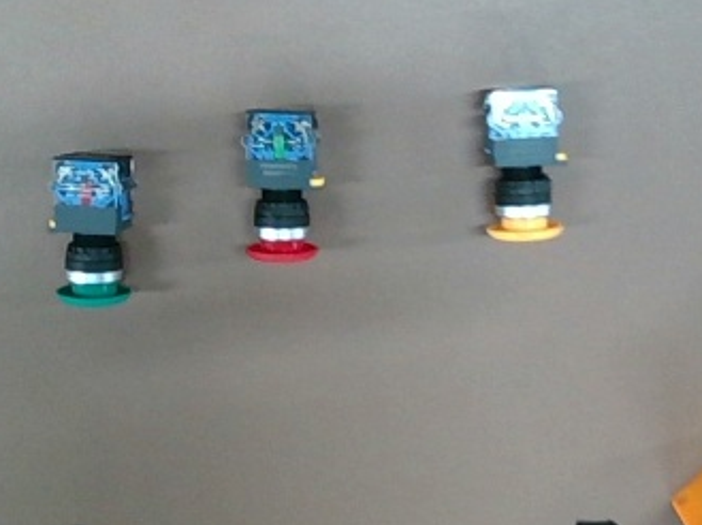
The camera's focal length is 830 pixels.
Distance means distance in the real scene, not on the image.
Between point <370, 3> and point <455, 246>, what's the distance? -> 0.136 m
Work out how far point <97, 56> is from point <656, 295>. -> 0.326 m
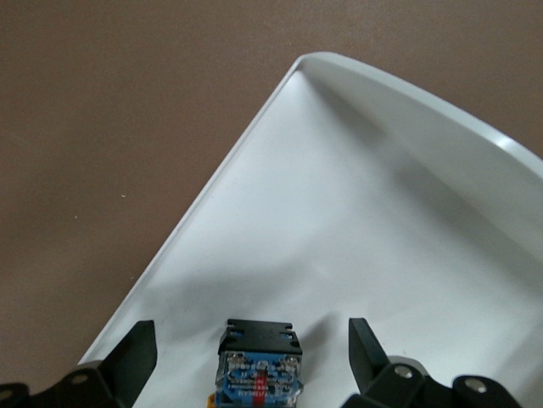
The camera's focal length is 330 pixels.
Between the button at <259, 361> and point <497, 303>, what's the distance? -> 0.138 m
Work out how far point <492, 229> is from point <349, 277>. -> 0.083 m
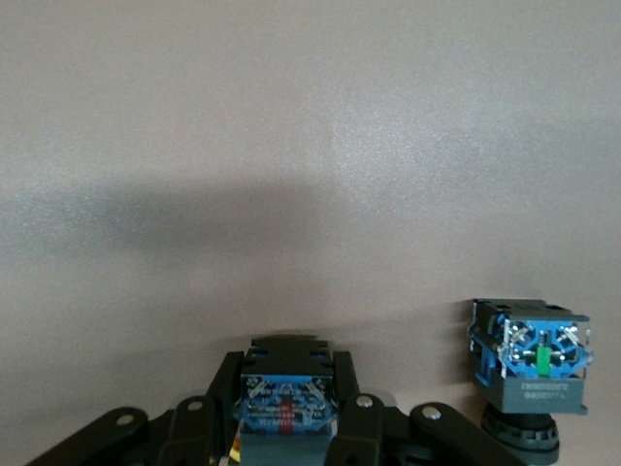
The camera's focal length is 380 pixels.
Between point <75, 153> and the button at <288, 409>, what's the distance? -> 0.133 m
Work out how far point <552, 323> is from point <226, 122>. -> 0.151 m
